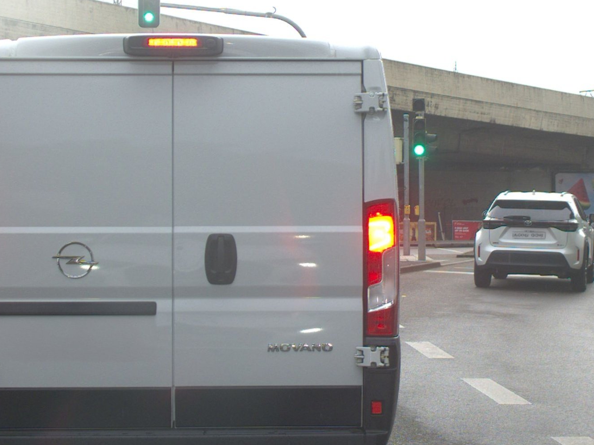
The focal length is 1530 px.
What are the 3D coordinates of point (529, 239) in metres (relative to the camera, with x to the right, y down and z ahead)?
(3.60, 0.27, 23.75)

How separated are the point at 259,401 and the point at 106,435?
68 centimetres

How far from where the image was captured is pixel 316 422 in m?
6.72

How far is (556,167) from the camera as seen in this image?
72263 mm

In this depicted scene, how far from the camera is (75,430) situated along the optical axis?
21.6 feet

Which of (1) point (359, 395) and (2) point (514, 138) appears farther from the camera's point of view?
(2) point (514, 138)

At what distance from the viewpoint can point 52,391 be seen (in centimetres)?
666

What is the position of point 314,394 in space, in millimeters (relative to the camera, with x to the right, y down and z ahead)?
(79, 748, 6707)

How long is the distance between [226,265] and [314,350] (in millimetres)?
535

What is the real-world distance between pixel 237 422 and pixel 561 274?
18439 millimetres

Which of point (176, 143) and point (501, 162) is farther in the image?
point (501, 162)

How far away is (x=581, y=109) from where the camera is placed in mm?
65311

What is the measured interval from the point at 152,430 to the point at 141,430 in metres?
0.05

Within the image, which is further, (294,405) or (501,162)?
(501,162)

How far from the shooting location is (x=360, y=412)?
6.64 metres

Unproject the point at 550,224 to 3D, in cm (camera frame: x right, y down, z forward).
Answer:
(390, 3, 2363)

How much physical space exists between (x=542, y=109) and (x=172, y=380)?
5715cm

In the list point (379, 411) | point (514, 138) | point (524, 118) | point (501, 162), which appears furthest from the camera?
point (501, 162)

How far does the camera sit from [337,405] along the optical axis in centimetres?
665

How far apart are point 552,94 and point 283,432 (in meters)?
58.0

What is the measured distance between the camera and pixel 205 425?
6.63 m

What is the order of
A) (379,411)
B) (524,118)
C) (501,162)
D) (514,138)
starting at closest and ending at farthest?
1. (379,411)
2. (524,118)
3. (514,138)
4. (501,162)

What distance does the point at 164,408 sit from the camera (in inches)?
264
